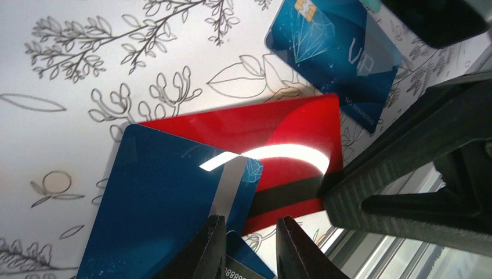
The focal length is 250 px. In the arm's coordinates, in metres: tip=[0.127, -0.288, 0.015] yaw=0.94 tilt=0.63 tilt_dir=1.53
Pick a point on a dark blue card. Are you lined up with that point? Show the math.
Dark blue card: at (246, 261)
Going straight down, the gripper lands at: (240, 221)
Gap right in the image ≈ 0.003 m
Gap up in the image ≈ -0.019 m
Image right, in the arm's axes = (cos(yaw), sin(yaw)) = (cos(0.94), sin(0.94)) = (0.590, 0.808)
Image up, in the arm's axes = (-sin(yaw), cos(yaw)) = (-0.808, 0.590)
Move = gap right · image right + gap up · image up = 0.003 · (0.590, 0.808) + (-0.019) · (-0.808, 0.590) = (0.017, -0.009) m
New position = tip + move = (0.127, -0.288) + (0.017, -0.009) = (0.144, -0.297) m
Distance to move = √(0.017² + (-0.009)²) = 0.019 m
Lined up (within 0.02 m)? 0.019 < 0.02, so yes
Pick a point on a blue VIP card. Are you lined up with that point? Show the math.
Blue VIP card: at (325, 37)
Going straight down, the gripper lands at: (240, 221)
Gap right in the image ≈ 0.048 m
Gap up in the image ≈ 0.078 m
Image right, in the arm's axes = (cos(yaw), sin(yaw)) = (cos(0.94), sin(0.94)) = (0.590, 0.808)
Image up, in the arm's axes = (-sin(yaw), cos(yaw)) = (-0.808, 0.590)
Move = gap right · image right + gap up · image up = 0.048 · (0.590, 0.808) + 0.078 · (-0.808, 0.590) = (-0.035, 0.085) m
New position = tip + move = (0.127, -0.288) + (-0.035, 0.085) = (0.092, -0.203) m
Distance to move = √((-0.035)² + 0.085²) = 0.092 m
Lined up (within 0.02 m)? 0.092 ≥ 0.02, so no
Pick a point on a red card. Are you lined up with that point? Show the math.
Red card: at (284, 132)
Going straight down, the gripper lands at: (240, 221)
Gap right in the image ≈ 0.020 m
Gap up in the image ≈ 0.036 m
Image right, in the arm's axes = (cos(yaw), sin(yaw)) = (cos(0.94), sin(0.94)) = (0.590, 0.808)
Image up, in the arm's axes = (-sin(yaw), cos(yaw)) = (-0.808, 0.590)
Move = gap right · image right + gap up · image up = 0.020 · (0.590, 0.808) + 0.036 · (-0.808, 0.590) = (-0.017, 0.037) m
New position = tip + move = (0.127, -0.288) + (-0.017, 0.037) = (0.110, -0.251) m
Distance to move = √((-0.017)² + 0.037²) = 0.041 m
Lined up (within 0.02 m)? 0.041 ≥ 0.02, so no
